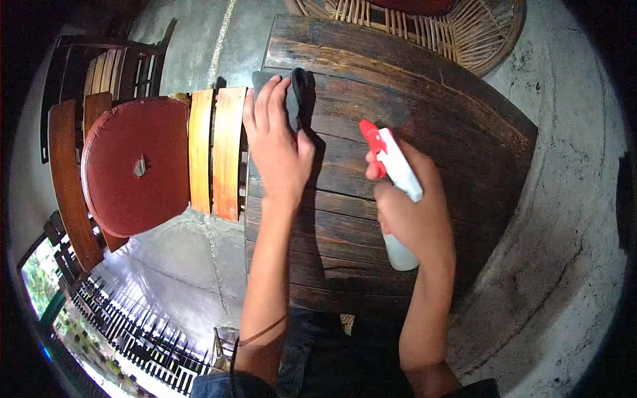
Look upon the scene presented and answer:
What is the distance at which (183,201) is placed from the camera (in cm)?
60.1

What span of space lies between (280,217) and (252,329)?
0.554 ft

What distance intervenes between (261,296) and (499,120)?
1.681 ft

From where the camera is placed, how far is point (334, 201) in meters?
0.333

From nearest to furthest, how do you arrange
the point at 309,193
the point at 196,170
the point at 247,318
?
1. the point at 247,318
2. the point at 309,193
3. the point at 196,170

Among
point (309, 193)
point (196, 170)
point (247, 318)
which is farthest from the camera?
point (196, 170)

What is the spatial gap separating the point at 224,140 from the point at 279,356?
0.597m

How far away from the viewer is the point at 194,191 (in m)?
0.629

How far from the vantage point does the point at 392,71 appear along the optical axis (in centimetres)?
24.1

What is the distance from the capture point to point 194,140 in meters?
0.563

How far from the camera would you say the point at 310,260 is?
1.273 feet

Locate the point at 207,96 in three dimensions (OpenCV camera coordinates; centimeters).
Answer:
(-35.8, -32.9, 49.9)

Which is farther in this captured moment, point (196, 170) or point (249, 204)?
point (196, 170)

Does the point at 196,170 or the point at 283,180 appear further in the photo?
the point at 196,170

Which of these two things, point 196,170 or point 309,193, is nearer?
point 309,193

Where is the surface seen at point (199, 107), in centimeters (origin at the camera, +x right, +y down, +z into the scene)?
(-39.3, -30.2, 51.5)

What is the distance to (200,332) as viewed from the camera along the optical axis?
72.79 inches

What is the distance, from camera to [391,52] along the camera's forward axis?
0.745ft

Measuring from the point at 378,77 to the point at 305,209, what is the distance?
24.2cm

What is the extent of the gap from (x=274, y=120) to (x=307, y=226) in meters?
0.192

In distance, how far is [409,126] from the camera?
27.5 cm

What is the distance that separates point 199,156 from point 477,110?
2.489 ft

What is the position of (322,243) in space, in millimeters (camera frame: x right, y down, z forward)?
(1, 75, 367)
